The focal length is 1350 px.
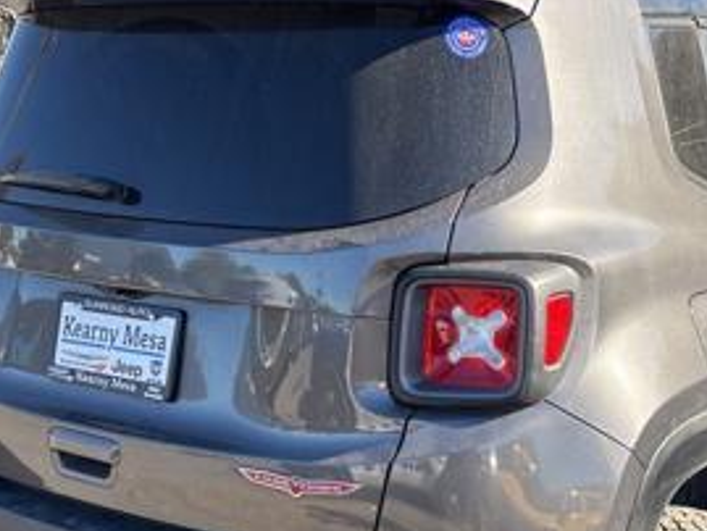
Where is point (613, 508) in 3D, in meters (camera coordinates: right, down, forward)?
(0.45, 0.42, 2.29)

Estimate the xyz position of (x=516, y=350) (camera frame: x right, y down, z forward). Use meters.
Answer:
(0.27, 0.14, 2.22)

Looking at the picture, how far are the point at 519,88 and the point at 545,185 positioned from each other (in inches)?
7.4

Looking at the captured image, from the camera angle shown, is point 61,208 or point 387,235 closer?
point 387,235

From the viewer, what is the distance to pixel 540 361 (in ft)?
7.29

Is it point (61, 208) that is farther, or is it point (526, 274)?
point (61, 208)

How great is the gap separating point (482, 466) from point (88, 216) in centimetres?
96

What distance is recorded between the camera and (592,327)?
7.60 ft

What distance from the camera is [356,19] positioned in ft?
8.21

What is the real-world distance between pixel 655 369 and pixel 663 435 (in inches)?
4.7

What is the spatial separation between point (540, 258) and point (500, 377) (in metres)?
0.22

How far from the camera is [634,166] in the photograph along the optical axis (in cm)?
252

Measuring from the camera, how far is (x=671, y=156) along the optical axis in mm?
2647

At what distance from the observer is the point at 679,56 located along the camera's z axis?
2784 millimetres

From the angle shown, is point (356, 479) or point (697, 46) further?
point (697, 46)

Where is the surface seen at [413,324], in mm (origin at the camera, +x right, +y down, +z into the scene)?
(102, 100, 2268)

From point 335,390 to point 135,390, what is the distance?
43 cm

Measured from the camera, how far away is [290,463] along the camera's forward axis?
229cm

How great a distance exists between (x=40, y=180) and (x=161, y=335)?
513 millimetres

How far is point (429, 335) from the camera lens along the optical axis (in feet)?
7.42

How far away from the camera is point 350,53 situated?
248cm
